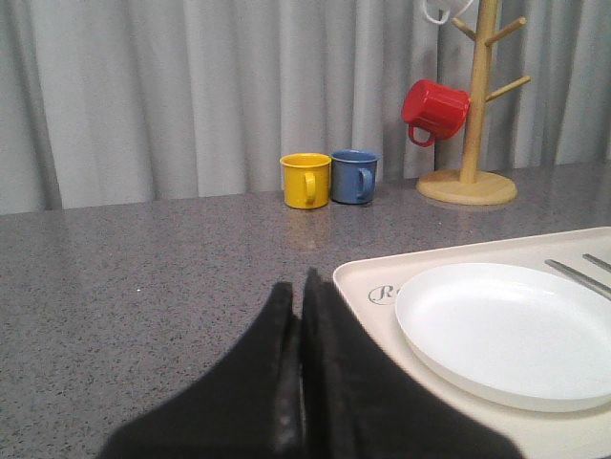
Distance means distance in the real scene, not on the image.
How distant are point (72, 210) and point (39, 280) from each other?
0.23 metres

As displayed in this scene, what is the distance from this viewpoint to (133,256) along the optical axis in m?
0.56

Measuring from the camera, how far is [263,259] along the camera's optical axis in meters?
0.54

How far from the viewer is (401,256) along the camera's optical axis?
515mm

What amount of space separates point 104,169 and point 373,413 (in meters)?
0.72

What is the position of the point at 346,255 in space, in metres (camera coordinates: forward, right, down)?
(0.550, 0.047, 0.056)

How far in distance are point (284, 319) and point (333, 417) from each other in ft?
0.10

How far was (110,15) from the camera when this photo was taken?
641 mm

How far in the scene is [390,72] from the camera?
777 mm

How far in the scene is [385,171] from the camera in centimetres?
83.0

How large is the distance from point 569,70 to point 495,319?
2.014ft

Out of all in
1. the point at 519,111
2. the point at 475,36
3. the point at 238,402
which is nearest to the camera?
the point at 238,402

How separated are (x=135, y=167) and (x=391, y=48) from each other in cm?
44.9

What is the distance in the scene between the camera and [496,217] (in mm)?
652

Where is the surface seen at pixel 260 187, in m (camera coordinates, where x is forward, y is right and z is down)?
(0.788, -0.078, -0.034)

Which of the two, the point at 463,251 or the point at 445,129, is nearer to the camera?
the point at 463,251

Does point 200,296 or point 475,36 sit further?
point 475,36

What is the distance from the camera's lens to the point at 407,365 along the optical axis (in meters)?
0.36

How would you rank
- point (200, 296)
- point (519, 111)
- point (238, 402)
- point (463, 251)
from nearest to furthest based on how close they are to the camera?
point (238, 402) → point (200, 296) → point (463, 251) → point (519, 111)

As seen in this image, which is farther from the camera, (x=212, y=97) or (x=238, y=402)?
(x=212, y=97)

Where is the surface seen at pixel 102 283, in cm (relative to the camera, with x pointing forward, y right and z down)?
(49.9, -21.6, 8.0)

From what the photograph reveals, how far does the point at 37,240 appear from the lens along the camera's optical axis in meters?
0.61

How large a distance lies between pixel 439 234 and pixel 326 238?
14.6cm
